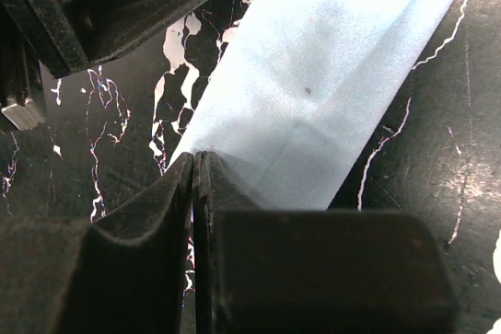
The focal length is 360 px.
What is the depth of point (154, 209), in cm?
8.5
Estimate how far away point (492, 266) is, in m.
0.11
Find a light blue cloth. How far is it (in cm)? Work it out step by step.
Pixel: (337, 26)
Edges: (254, 0), (405, 77)
Size in pixels = sqrt((405 - 254)**2 + (77 - 0)**2) = 169 px
Real size ~ 5.6 cm
Depth = focal length * real size / size in pixels = 360 * 5.6 / 169 = 11.9 cm
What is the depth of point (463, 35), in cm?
10.3
